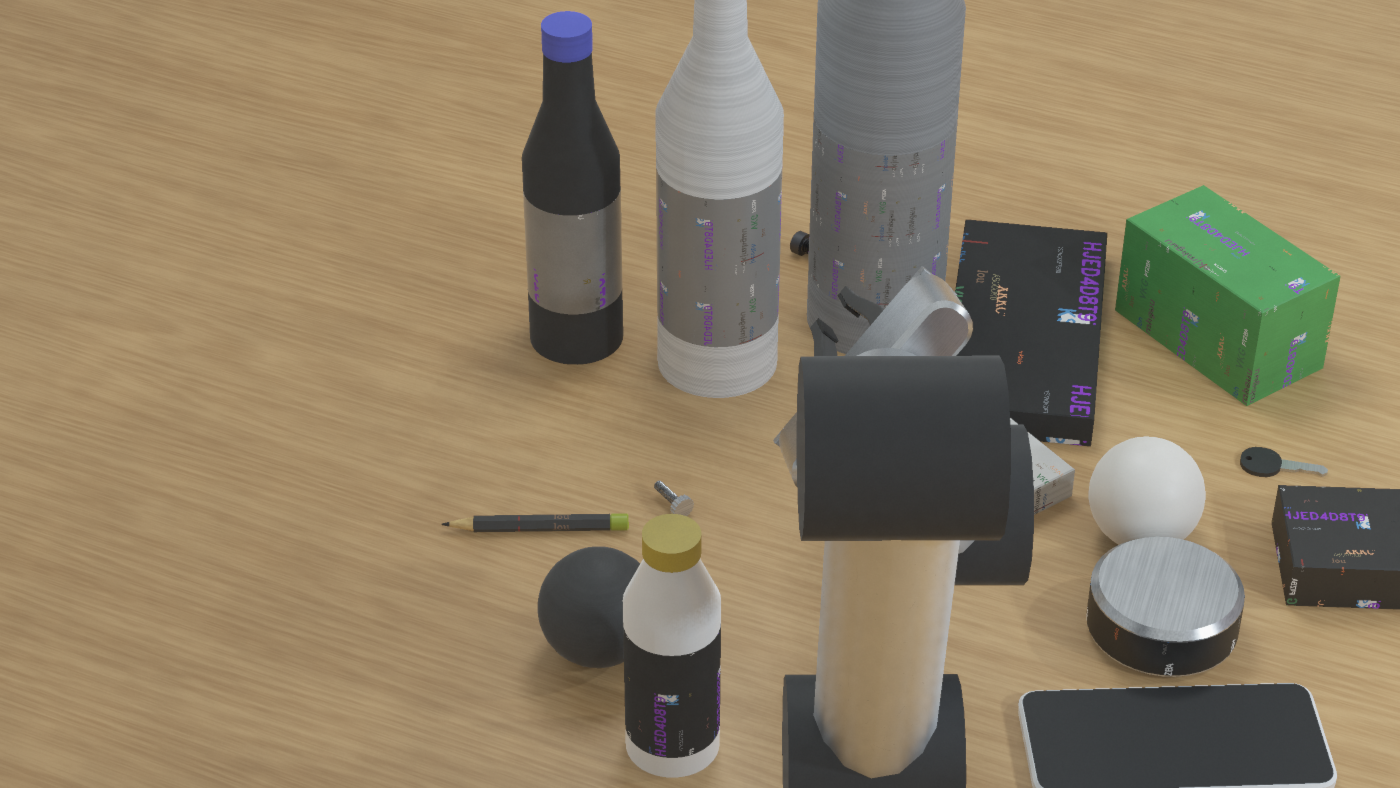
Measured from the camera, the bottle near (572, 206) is 1.61 m away.
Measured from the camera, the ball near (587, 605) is 1.43 m away.
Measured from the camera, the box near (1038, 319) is 1.69 m away.
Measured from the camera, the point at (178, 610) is 1.51 m away.
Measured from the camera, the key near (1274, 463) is 1.61 m away.
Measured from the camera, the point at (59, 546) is 1.55 m away.
